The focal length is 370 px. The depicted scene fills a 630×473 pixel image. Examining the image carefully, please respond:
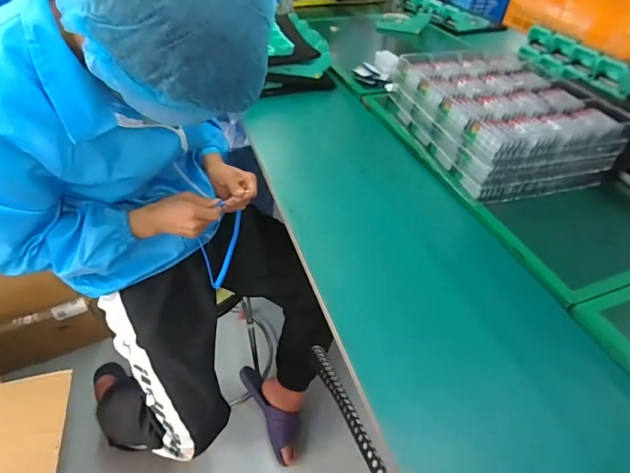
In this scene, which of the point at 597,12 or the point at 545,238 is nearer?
the point at 545,238

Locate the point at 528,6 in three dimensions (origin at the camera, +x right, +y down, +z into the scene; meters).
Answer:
(0.940, -1.014, 1.635)

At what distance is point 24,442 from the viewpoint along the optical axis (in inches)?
29.61

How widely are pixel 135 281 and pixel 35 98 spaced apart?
0.346 m

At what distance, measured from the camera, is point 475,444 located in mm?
434

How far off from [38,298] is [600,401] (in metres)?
1.266

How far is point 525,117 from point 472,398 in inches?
16.40

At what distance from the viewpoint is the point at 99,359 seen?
1170mm

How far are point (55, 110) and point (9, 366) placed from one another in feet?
3.197

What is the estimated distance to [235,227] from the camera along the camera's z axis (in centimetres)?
79.7

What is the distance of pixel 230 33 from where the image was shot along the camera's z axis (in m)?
0.350

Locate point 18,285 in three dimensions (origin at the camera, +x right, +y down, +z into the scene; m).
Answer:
(-0.805, 0.133, 0.992)

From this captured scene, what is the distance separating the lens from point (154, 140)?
0.561 meters

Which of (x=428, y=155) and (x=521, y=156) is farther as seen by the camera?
(x=428, y=155)

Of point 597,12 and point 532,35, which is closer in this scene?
point 532,35

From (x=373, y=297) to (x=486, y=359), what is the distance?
184mm

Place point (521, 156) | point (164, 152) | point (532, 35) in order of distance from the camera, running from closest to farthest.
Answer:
point (521, 156) → point (164, 152) → point (532, 35)

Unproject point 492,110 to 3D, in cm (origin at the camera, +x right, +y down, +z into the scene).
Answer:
(28.0, -19.9, 58.5)

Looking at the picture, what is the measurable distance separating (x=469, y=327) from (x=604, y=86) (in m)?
0.655

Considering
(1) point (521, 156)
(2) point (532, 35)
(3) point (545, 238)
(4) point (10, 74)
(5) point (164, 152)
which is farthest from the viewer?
(2) point (532, 35)

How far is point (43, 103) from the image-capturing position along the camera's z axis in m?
0.452

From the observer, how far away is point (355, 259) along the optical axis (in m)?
0.608

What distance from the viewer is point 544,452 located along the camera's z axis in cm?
38.9
